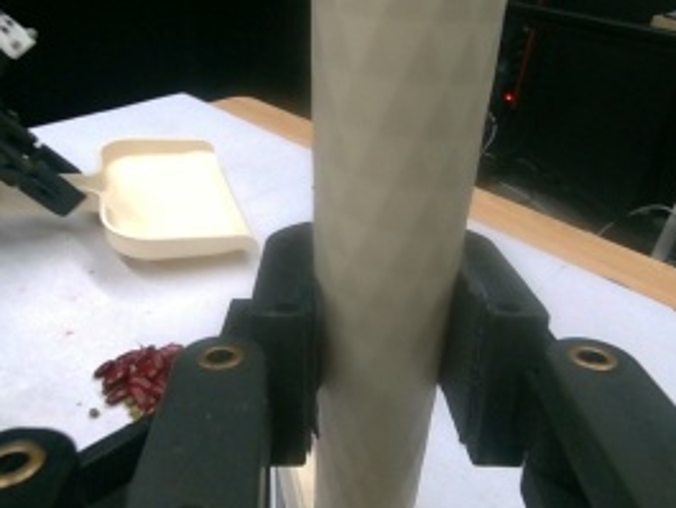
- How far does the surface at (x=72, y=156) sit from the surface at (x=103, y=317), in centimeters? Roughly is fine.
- About 26 cm.
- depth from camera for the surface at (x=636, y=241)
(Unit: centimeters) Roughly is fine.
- About 167 cm.
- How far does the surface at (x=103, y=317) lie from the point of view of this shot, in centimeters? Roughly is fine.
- About 34 cm.
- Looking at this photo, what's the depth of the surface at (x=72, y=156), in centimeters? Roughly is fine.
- About 53 cm.
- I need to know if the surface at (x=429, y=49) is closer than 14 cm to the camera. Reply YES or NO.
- YES.
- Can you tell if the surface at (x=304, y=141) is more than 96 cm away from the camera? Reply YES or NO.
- NO.
